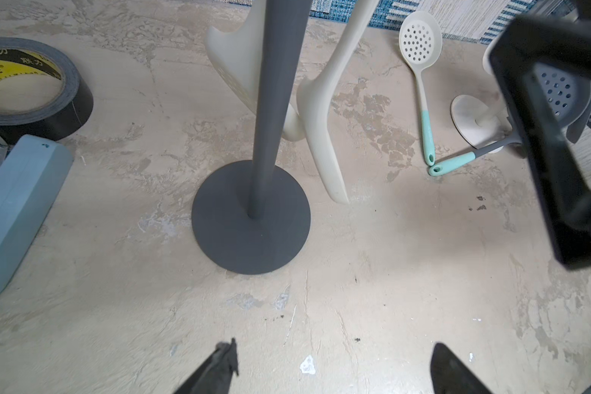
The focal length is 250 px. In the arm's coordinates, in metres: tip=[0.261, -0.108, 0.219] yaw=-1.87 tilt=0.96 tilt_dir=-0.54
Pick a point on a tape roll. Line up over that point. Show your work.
Tape roll: pixel (48, 127)
Going straight down, the gripper lands at: (271, 345)
Gap right in the picture ~ -0.238 m
Gap up in the picture ~ 0.180 m
Picture right, in the arm's axes = (cos(yaw), sin(yaw)) = (cos(-1.87), sin(-1.87)) = (-0.295, -0.956)
Picture up, in the arm's axes = (-sin(yaw), cos(yaw)) = (0.956, -0.295)
Move = gap right * picture right + gap up * picture up = -0.238 * (-0.295, -0.956) + 0.180 * (0.956, -0.295) = (0.242, 0.174) m
New position = tip + move = (0.261, -0.108) + (0.242, 0.174) = (0.503, 0.066) m
Distance to move = sqrt(0.242**2 + 0.174**2) = 0.298 m
Lined up already (within 0.02 m)? 0.298 >= 0.02, so no
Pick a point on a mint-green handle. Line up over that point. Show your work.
Mint-green handle: pixel (445, 166)
Going straight down, the gripper lands at: (271, 345)
Gap right in the picture ~ 0.267 m
Gap up in the picture ~ 0.258 m
Picture right, in the arm's axes = (cos(yaw), sin(yaw)) = (cos(-1.87), sin(-1.87)) = (-0.295, -0.956)
Picture up, in the arm's axes = (-sin(yaw), cos(yaw)) = (0.956, -0.295)
Move = gap right * picture right + gap up * picture up = 0.267 * (-0.295, -0.956) + 0.258 * (0.956, -0.295) = (0.168, -0.331) m
New position = tip + move = (0.261, -0.108) + (0.168, -0.331) = (0.429, -0.439) m
Distance to move = sqrt(0.168**2 + (-0.331)**2) = 0.371 m
Lined up already (within 0.02 m)? 0.371 >= 0.02, so no
